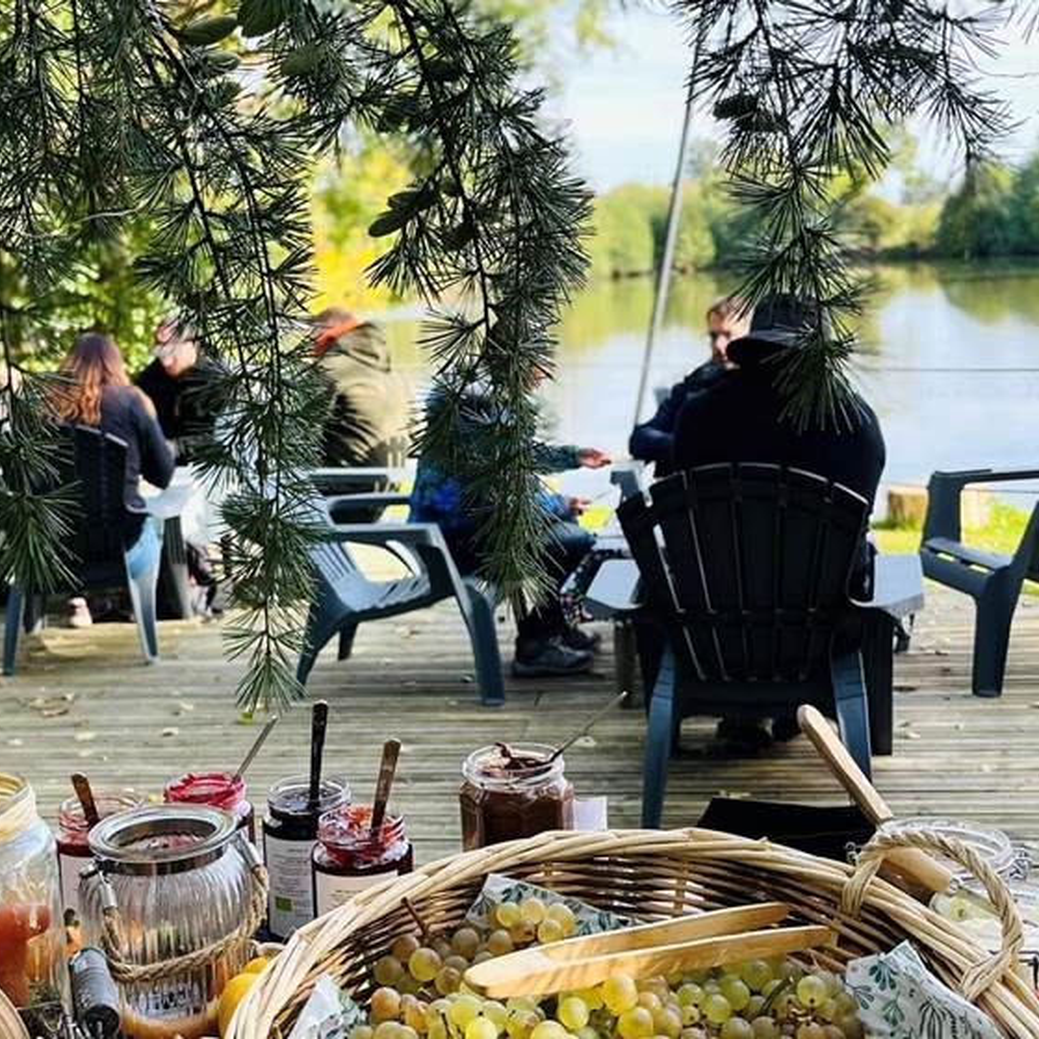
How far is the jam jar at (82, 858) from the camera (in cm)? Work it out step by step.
Opposite edges: (139, 792), (63, 912)
Real span ~ 15.5 cm
Apparent span = sqrt((139 - 63)**2 + (912 - 792)**2) = 142 px
Focal length ~ 1510 px
Depth = focal length * real span / apparent span = 1510 * 15.5 / 142 = 164.8 cm
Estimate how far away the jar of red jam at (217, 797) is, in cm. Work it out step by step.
Opposite edges: (163, 790), (256, 833)
Real span ~ 11.2 cm
Apparent span = sqrt((256 - 163)**2 + (833 - 790)**2) = 102 px
Depth = focal length * real span / apparent span = 1510 * 11.2 / 102 = 165.8 cm
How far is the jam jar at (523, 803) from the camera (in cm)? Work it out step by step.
Opposite edges: (458, 797), (574, 797)
Real span ~ 13.0 cm
Apparent span = 574 - 458 = 116 px
Depth = focal length * real span / apparent span = 1510 * 13.0 / 116 = 169.2 cm
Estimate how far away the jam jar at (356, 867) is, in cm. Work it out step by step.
Opposite edges: (339, 807), (339, 906)
Real span ~ 10.4 cm
Apparent span = 906 - 807 = 99 px
Depth = focal length * real span / apparent span = 1510 * 10.4 / 99 = 158.6 cm
